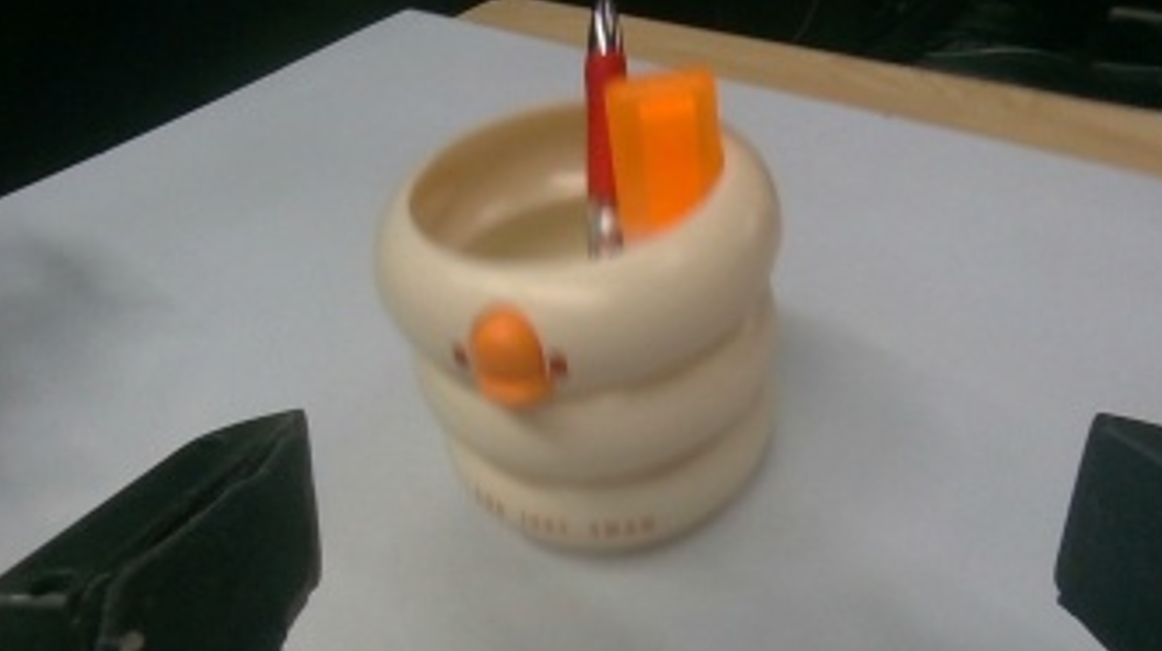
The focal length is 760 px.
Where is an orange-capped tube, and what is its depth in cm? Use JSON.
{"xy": [663, 106], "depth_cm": 16.5}
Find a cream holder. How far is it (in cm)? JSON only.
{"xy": [607, 460], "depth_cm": 18.6}
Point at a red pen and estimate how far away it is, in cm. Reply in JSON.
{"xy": [607, 43], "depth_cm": 20.0}
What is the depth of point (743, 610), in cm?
20.7
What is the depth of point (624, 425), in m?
0.179
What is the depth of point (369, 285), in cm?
33.6
